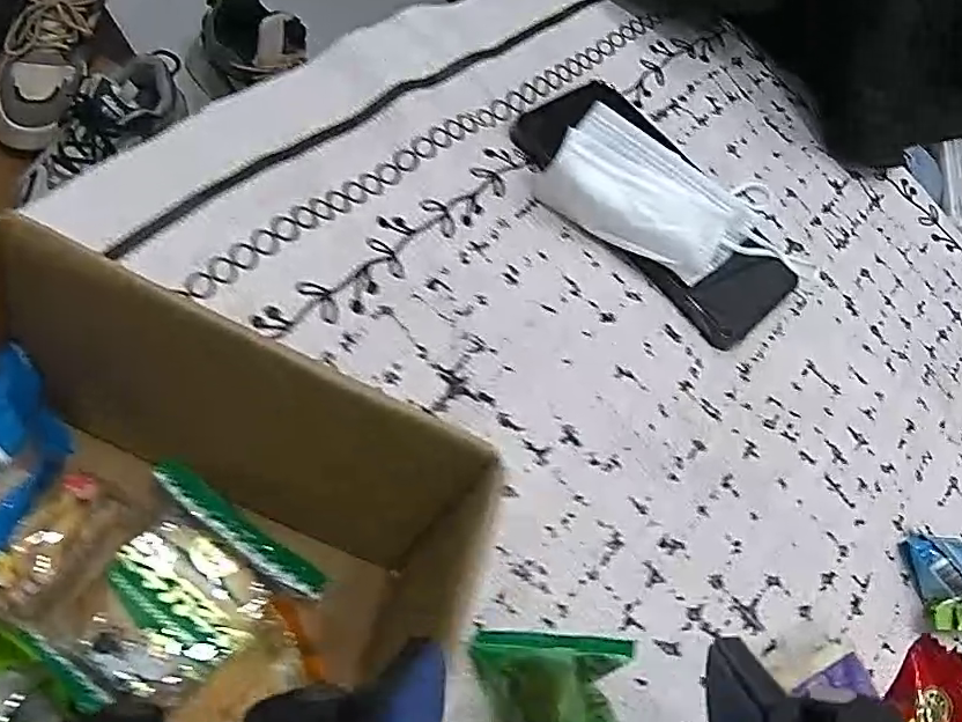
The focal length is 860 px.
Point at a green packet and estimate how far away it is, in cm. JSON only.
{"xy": [553, 716], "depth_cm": 26.8}
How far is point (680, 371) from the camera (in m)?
0.388
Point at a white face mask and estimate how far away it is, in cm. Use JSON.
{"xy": [618, 183], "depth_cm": 37.5}
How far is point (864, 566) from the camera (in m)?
0.390
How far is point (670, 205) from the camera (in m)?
0.380
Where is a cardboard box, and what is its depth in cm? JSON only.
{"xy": [354, 476], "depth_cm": 23.7}
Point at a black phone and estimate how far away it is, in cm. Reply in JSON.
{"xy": [746, 287], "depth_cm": 42.5}
